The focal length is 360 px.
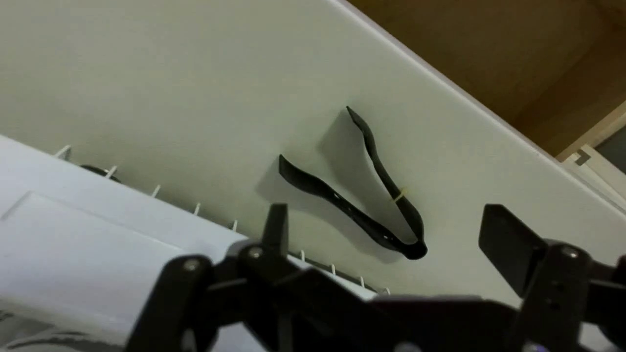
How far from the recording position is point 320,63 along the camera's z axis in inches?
9.88

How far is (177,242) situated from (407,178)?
19.1 cm

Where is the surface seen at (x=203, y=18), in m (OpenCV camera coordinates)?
(-0.073, -0.103, 0.233)

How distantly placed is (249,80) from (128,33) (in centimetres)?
8.3

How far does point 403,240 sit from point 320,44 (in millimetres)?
204

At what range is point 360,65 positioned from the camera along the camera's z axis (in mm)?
252

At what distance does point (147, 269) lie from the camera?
221mm

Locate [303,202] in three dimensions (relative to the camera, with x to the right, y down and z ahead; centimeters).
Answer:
(-1.1, 2.2, 32.0)

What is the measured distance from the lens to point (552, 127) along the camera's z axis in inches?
16.14

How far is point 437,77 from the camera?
0.852 ft

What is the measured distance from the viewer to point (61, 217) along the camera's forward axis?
0.21m

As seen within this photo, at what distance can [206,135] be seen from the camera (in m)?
0.28

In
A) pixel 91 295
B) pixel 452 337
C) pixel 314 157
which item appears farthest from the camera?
pixel 314 157

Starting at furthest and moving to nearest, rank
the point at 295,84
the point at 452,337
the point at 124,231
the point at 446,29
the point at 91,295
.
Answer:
the point at 446,29, the point at 295,84, the point at 124,231, the point at 91,295, the point at 452,337

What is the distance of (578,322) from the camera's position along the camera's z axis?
7.9 centimetres

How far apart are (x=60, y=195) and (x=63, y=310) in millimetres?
73

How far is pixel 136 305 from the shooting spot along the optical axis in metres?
0.20

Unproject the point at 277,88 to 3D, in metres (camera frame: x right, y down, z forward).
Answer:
(-0.028, -0.065, 0.260)

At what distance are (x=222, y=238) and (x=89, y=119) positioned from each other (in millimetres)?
135

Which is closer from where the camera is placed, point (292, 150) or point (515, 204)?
point (292, 150)

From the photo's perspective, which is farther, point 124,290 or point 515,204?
point 515,204

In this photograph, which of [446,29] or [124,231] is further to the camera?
[446,29]

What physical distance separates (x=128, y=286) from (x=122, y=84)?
142 mm
